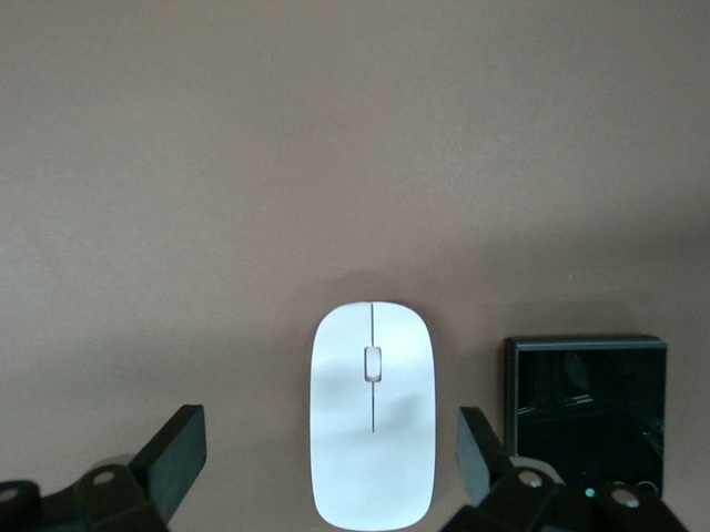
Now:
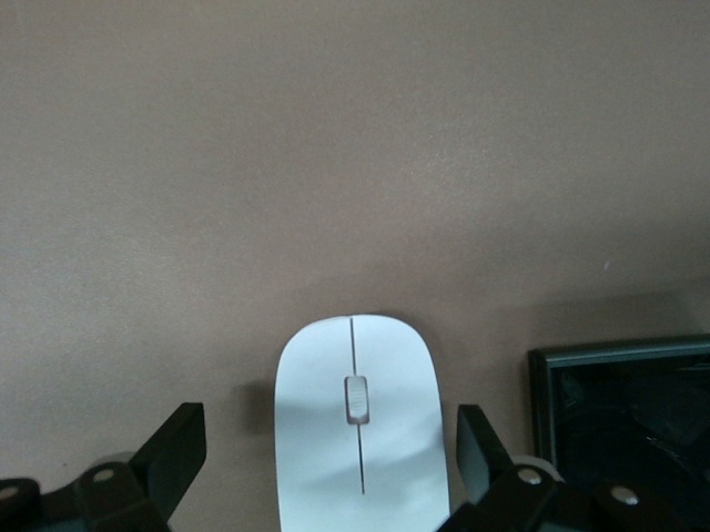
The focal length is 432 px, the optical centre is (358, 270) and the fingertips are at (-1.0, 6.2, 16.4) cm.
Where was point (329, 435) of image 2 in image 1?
[351, 390]
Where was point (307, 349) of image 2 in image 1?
[337, 325]
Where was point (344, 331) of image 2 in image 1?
[366, 314]
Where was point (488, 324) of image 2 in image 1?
[475, 315]
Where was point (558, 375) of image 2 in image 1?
[524, 357]
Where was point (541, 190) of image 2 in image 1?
[525, 211]
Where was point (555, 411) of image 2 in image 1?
[519, 383]
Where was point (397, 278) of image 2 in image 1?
[408, 275]
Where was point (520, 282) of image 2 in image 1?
[503, 284]
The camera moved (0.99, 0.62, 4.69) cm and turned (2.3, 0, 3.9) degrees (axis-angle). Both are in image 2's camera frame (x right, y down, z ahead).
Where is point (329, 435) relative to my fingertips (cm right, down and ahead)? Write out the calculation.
In image 1: (351, 390)
Lens distortion: small
With the camera's turn undone = (351, 390) rotated by (-2.3, 0, -3.9) degrees = (360, 409)
Shift in x = 360 - 329 = 31 px
Pixels from centre = 360 - 358 = 2 px
Depth = (focal length × move right - pixels from centre × move ahead) / shift = (432 × 0.99 - 2 × 4.69) / 31 = (427.68 - 9.38) / 31 = 418.3 / 31 = 13.5 cm
Right of the camera = (x - centre x) × depth / focal length = (329 - 358) × 13.5 / 432 = -0.9 cm
Down from the camera = (y - centre y) × depth / focal length = (435 - 270) × 13.5 / 432 = 5.2 cm
From the fingertips = (right, down, depth) - fingertips = (-0.9, 5.2, 13.5) - (-1.0, 6.2, 16.4) = (0.1, -1.0, -2.9) cm
If I closed now, would that point be between the fingertips? maybe
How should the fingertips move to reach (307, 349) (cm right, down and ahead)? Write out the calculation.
In image 1: (337, 325)
Lens distortion: small
With the camera's turn undone = (337, 325) rotated by (-2.3, 0, -3.9) degrees = (341, 344)
Shift in x = 341 - 307 = 34 px
Pixels from centre = 341 - 358 = -17 px
Depth = (focal length × move right - pixels from centre × move ahead) / shift = (432 × 0.99 - (-17) × 4.69) / 34 = (427.68 - (-79.73)) / 34 = 507.41 / 34 = 14.9 cm
Right of the camera = (x - centre x) × depth / focal length = (307 - 358) × 14.9 / 432 = -1.8 cm
Down from the camera = (y - centre y) × depth / focal length = (349 - 270) × 14.9 / 432 = 2.7 cm
From the fingertips = (right, down, depth) - fingertips = (-1.8, 2.7, 14.9) - (-1.0, 6.2, 16.4) = (-0.8, -3.5, -1.5) cm
If I closed now, would that point be between the fingertips? no
